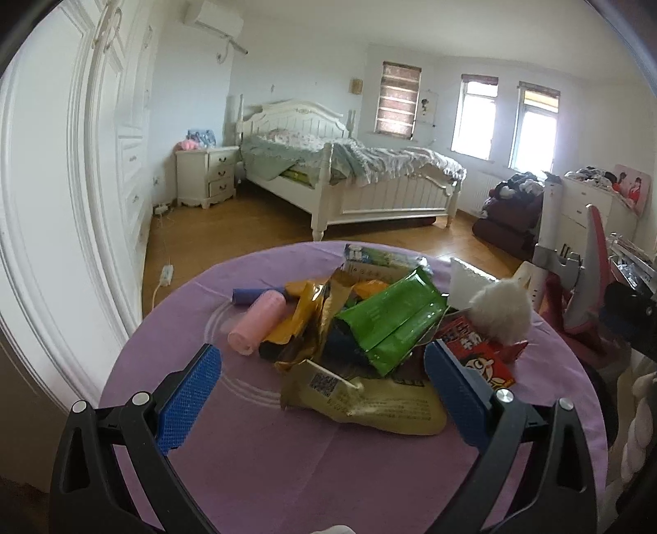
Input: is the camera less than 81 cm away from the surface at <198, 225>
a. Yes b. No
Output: b. No
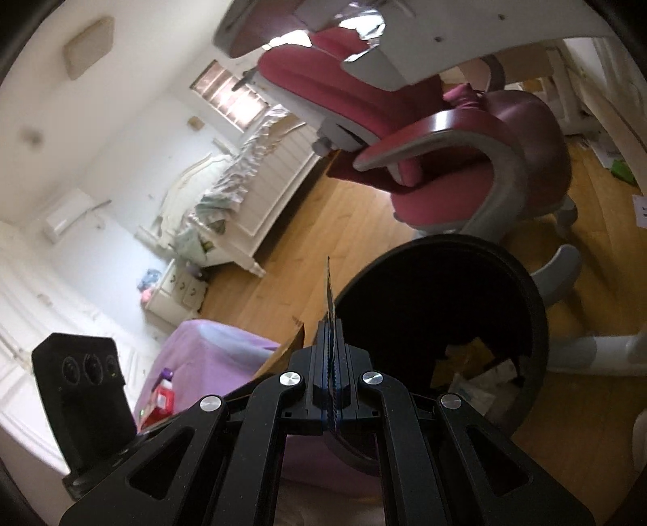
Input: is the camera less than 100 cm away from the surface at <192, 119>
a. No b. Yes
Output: a. No
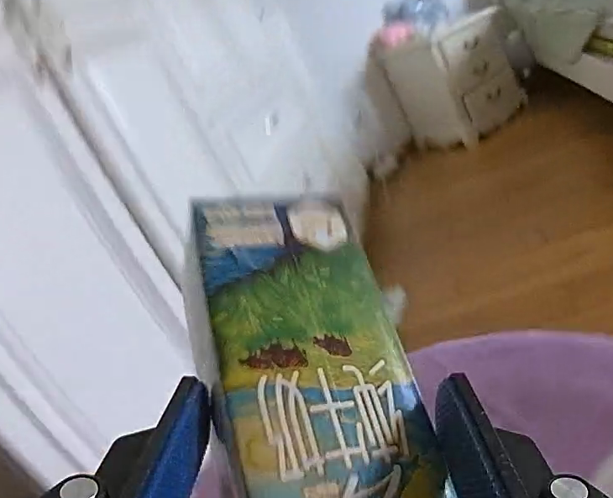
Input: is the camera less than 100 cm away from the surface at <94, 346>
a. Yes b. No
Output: a. Yes
